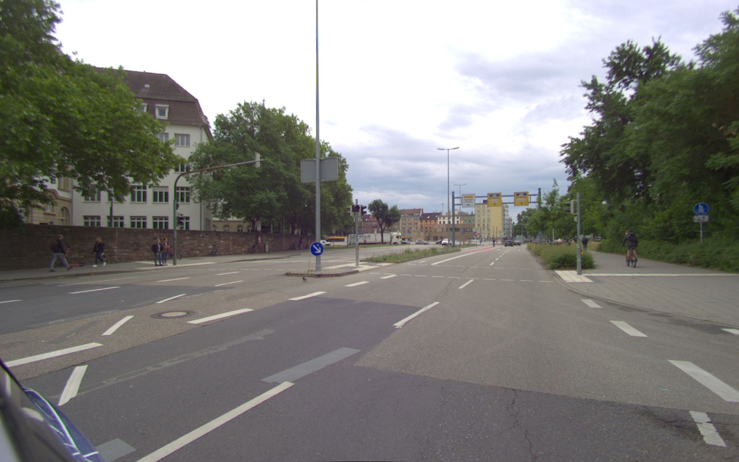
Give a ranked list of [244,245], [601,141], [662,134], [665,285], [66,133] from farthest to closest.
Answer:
[244,245] → [601,141] → [662,134] → [66,133] → [665,285]

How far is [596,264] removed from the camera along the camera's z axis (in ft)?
63.4

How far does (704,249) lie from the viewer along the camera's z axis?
58.7ft

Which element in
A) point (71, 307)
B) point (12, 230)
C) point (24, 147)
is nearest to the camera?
point (71, 307)

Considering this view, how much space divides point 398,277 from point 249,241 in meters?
30.4

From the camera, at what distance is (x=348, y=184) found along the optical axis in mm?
53680

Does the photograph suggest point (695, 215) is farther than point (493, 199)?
No

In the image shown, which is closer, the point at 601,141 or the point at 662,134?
the point at 662,134

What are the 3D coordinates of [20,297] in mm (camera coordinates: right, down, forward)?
(-8480, 1631, 9503)

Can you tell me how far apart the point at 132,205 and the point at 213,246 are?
16440mm

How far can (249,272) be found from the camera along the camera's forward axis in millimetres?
16125

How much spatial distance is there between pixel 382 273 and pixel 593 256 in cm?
1162

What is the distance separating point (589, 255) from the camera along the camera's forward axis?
63.2 feet

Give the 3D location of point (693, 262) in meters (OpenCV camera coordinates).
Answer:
(16.34, 1.57, 19.05)

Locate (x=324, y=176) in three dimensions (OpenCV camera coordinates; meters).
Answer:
(-1.65, -2.18, 16.26)

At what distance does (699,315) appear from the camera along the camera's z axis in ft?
25.1

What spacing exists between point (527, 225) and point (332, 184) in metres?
35.5

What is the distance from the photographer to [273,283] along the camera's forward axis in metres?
11.8

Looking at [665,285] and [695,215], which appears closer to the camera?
[665,285]

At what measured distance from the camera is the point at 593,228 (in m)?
70.3

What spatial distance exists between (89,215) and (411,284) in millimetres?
45039

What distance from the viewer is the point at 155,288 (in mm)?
11057

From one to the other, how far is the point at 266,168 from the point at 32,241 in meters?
25.9
